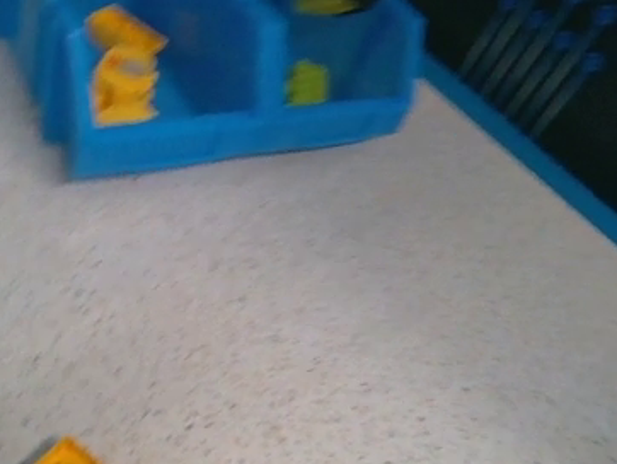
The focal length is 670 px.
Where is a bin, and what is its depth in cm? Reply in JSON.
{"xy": [229, 137], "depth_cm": 49.7}
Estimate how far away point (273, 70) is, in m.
0.486
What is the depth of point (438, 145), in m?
0.652
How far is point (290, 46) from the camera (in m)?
0.673
